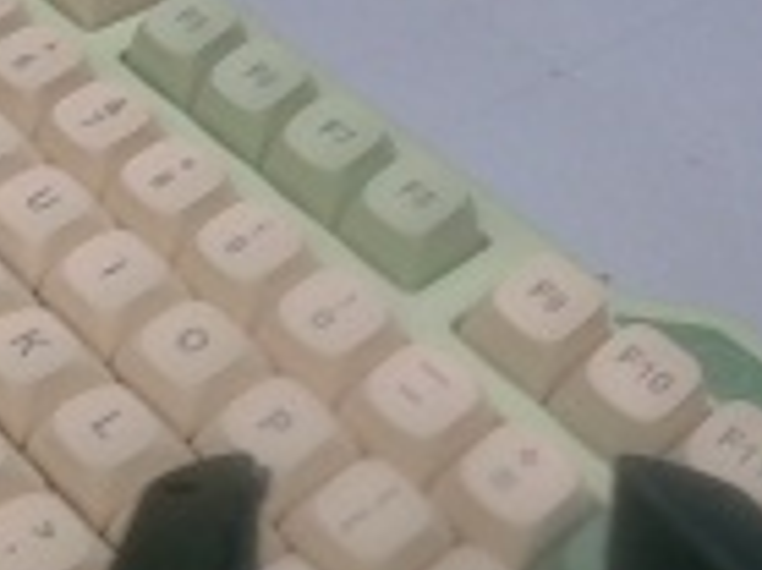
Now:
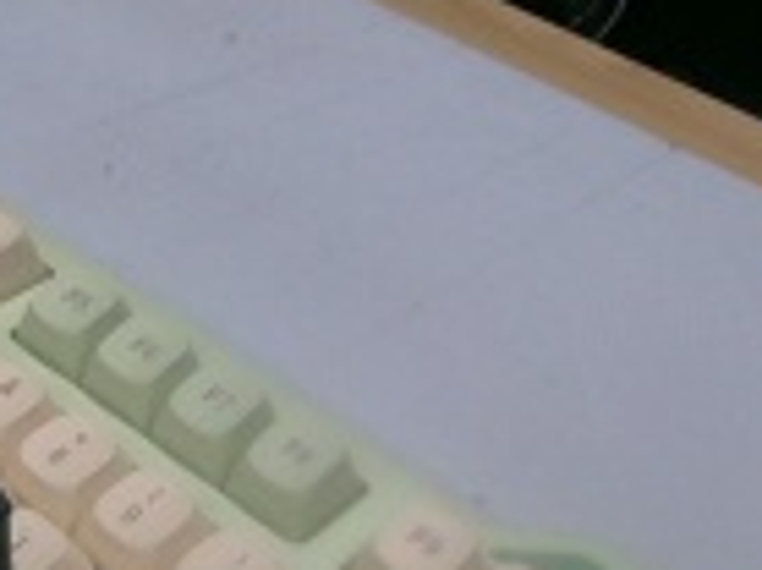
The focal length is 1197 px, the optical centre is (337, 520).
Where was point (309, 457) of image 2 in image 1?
[429, 201]
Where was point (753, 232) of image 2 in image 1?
out of view
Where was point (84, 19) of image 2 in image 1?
out of view
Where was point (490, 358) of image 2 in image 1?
[631, 132]
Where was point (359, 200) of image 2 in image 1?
out of view
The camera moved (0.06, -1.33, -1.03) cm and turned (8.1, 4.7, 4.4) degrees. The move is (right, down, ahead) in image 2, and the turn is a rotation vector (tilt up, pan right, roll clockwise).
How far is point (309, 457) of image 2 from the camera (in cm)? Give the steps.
Same point in image 1: (429, 201)
Lens distortion: small
With the camera's turn undone = (429, 201) rotated by (-8.1, -4.7, -4.4) degrees = (312, 375)
Disparity in y = 375 - 457 = -82 px
Pixels from centre = 375 - 520 = -145 px
Depth = (focal length · move down - pixels from centre · move ahead) / disparity = (1197 · (-1.33) - (-145) · (-1.03)) / (-82) = (-1592.01 - 149.35) / (-82) = -1741.36 / (-82) = 21.2 cm
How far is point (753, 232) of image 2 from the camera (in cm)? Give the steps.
Same point in image 1: out of view, so can't triangulate
Estimated depth ≈ 37.2 cm
